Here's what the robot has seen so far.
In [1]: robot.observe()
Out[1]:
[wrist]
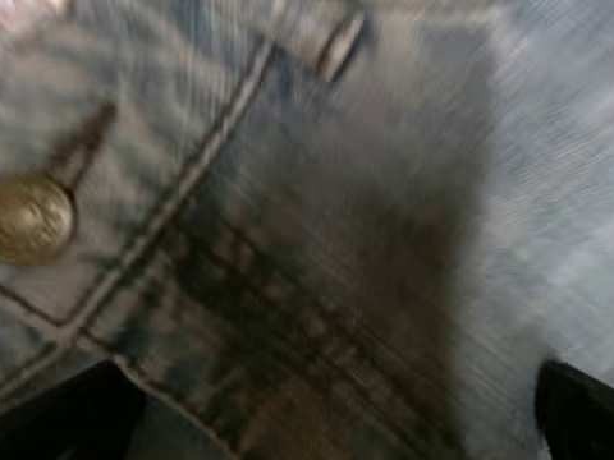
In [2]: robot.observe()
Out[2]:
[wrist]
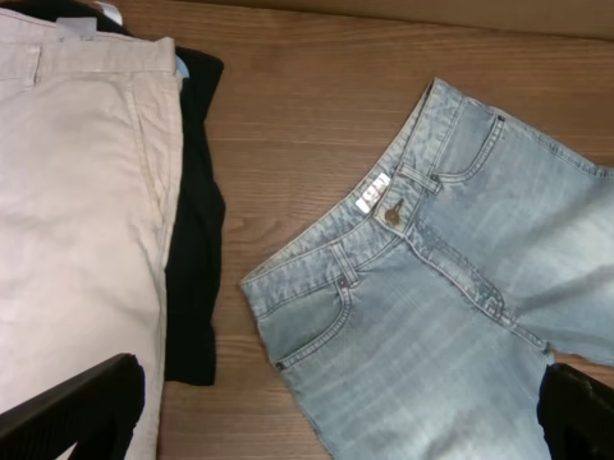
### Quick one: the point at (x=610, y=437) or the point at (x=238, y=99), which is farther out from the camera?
the point at (x=238, y=99)

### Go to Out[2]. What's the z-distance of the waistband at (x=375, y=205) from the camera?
about 46.8cm

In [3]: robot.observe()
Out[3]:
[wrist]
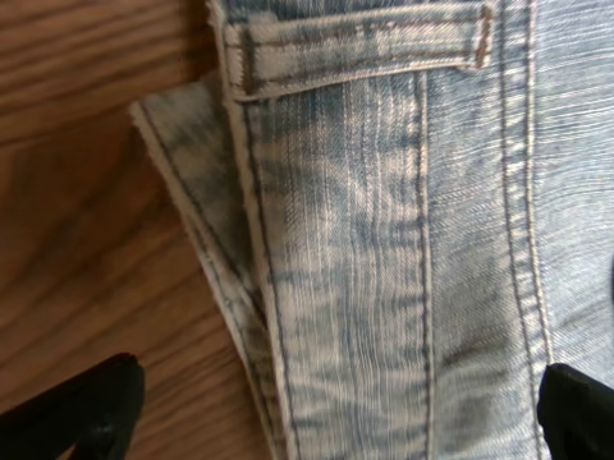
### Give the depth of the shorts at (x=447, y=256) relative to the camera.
about 12.9cm

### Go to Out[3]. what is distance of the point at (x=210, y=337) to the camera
about 13.0cm

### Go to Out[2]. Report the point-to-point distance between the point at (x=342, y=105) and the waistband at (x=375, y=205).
about 12.4cm

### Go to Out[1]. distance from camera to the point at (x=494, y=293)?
about 9.6cm

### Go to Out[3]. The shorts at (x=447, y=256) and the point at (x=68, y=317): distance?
about 11.3cm

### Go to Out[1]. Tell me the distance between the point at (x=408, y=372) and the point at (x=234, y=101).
about 7.6cm

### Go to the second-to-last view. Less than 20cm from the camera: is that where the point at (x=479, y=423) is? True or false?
false

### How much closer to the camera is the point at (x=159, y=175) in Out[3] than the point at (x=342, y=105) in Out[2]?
37.1cm

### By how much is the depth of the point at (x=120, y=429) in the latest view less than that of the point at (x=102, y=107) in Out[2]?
32.9cm

